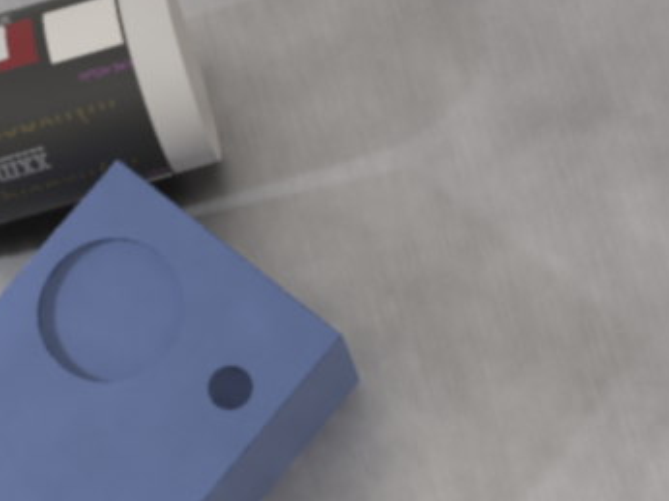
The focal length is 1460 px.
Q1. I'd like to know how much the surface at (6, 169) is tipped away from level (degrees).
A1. 55 degrees

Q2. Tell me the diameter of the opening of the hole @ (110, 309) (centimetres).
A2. 5 cm

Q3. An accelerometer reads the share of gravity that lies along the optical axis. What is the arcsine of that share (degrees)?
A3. 71 degrees

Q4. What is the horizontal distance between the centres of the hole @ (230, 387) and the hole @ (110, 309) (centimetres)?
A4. 4 cm

